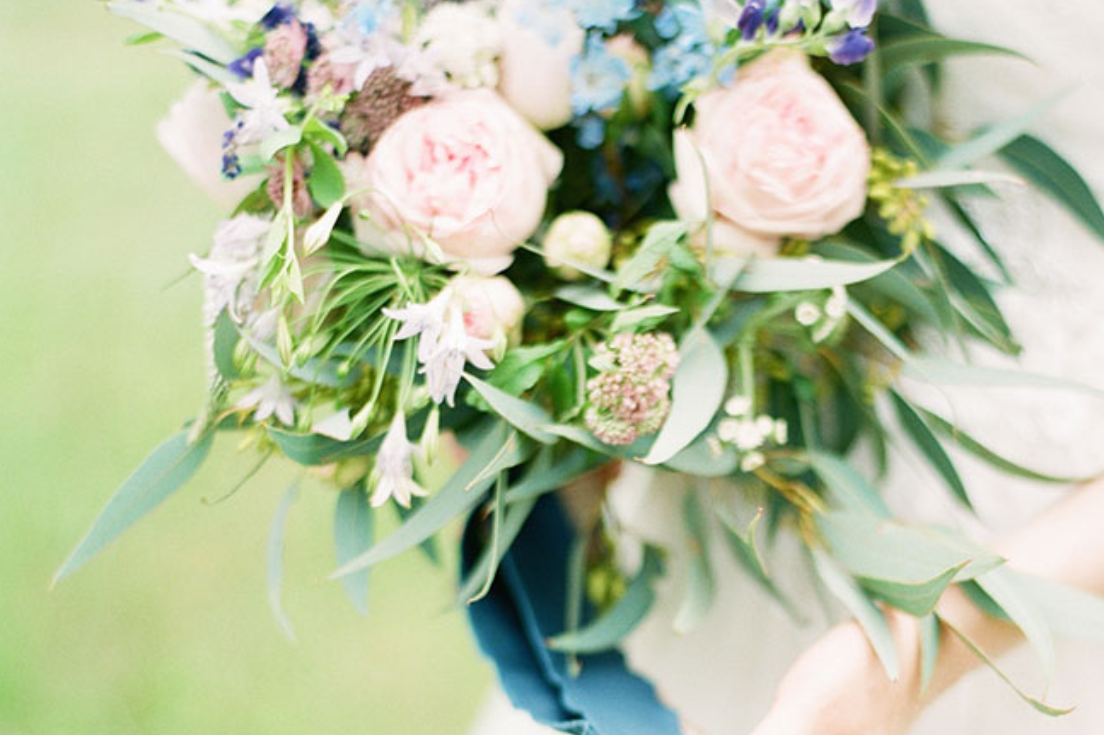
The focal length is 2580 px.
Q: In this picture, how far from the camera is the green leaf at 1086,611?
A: 36.8 inches
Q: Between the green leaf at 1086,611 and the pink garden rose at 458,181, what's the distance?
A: 10.7 inches
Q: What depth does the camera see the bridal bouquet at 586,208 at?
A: 38.9 inches
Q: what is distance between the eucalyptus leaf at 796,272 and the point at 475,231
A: 4.5 inches
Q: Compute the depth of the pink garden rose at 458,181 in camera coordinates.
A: 35.0 inches
